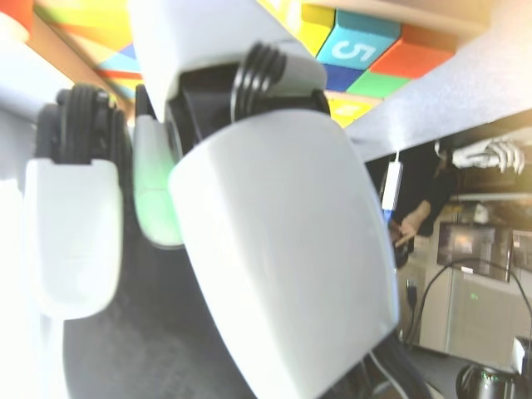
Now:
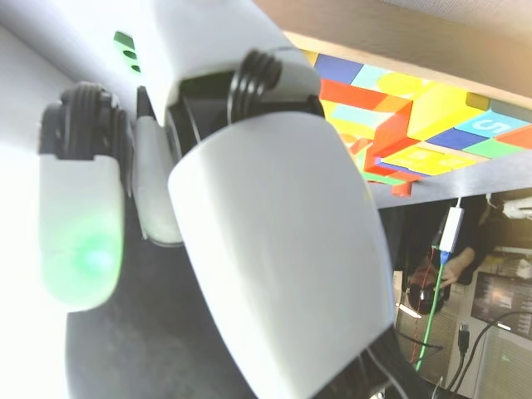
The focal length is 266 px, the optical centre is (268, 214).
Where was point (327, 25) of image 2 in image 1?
out of view
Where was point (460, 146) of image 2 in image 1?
[342, 87]
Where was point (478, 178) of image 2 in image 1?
[404, 127]
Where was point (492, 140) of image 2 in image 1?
[368, 72]
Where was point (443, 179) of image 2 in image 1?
[370, 133]
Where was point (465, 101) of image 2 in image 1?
[302, 17]
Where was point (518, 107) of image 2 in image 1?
[376, 18]
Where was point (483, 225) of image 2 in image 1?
[437, 177]
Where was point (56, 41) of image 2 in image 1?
out of view
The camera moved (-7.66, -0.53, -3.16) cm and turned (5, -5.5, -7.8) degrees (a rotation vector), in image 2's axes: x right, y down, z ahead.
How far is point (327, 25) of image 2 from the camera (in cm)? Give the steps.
Match in image 1: out of view, so can't triangulate
Estimated depth ≈ 12.8 cm
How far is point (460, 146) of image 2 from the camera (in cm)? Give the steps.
Match in image 1: (342, 87)
Lens distortion: too large to triangulate
Estimated depth ≈ 19.6 cm
